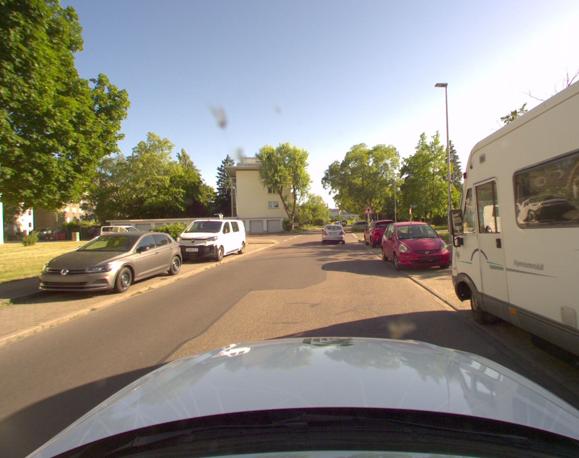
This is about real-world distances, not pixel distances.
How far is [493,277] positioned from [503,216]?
2.67 ft

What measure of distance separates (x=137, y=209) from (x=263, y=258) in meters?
53.1

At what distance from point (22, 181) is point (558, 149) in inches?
543

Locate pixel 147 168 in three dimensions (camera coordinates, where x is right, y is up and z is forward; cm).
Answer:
(-2522, 1081, 5845)

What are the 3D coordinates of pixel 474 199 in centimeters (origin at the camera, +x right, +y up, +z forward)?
(259, 41, 400)

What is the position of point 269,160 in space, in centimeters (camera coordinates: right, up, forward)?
(-319, 1175, 5368)

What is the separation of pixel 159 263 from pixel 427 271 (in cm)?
804

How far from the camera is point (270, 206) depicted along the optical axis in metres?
60.0

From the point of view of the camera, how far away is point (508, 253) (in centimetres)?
327

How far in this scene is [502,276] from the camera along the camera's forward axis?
135 inches

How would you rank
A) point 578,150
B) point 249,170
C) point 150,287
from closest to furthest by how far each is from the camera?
1. point 578,150
2. point 150,287
3. point 249,170

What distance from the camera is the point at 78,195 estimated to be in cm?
1303

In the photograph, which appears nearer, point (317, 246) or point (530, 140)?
point (530, 140)

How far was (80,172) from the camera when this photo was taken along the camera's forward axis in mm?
12720

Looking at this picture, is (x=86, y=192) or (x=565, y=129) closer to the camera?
(x=565, y=129)

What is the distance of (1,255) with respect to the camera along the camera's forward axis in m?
19.7

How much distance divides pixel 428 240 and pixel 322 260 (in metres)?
4.56

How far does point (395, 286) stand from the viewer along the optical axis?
7.13 meters

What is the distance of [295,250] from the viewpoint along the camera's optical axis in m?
18.3

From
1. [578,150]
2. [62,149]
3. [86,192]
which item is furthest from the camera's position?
[86,192]

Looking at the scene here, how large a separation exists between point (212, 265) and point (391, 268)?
7.20 m

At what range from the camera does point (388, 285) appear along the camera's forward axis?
7271 millimetres

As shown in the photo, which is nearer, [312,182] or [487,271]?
[487,271]
